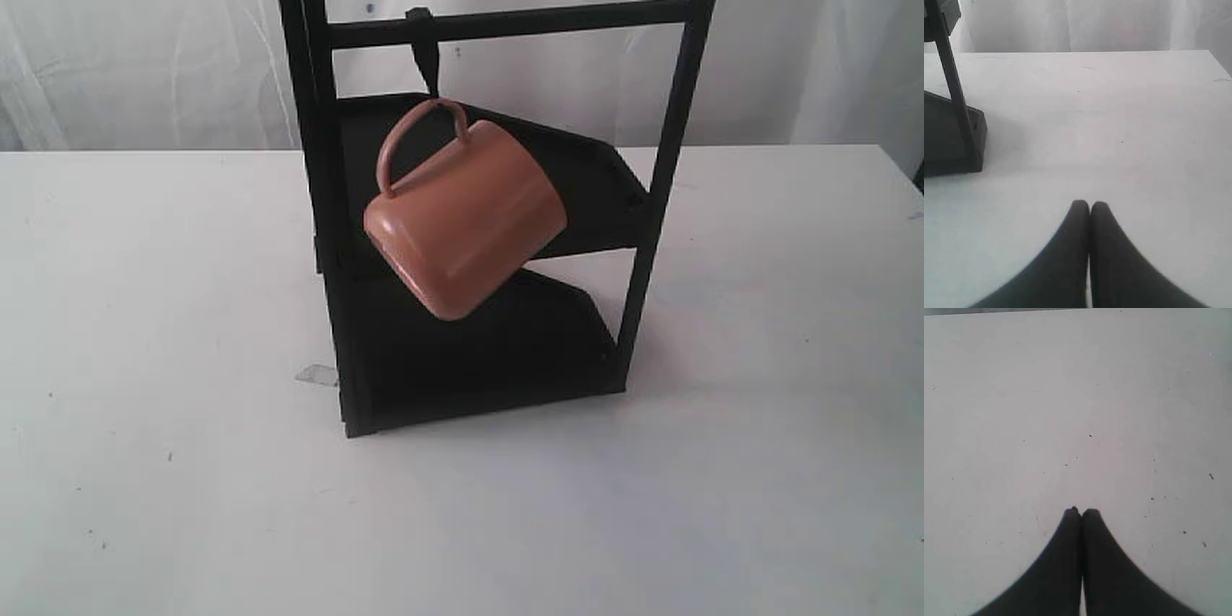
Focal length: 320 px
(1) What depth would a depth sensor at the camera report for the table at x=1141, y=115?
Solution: 46.4cm
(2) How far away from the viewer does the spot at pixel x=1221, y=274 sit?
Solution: 26.6cm
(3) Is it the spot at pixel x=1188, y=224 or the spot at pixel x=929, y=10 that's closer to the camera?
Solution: the spot at pixel x=929, y=10
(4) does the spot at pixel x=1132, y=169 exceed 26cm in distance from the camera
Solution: yes
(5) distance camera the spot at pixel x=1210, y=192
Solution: 33.9cm
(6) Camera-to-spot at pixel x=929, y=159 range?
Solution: 37.7cm
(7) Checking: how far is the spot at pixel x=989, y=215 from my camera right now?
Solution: 32.9cm
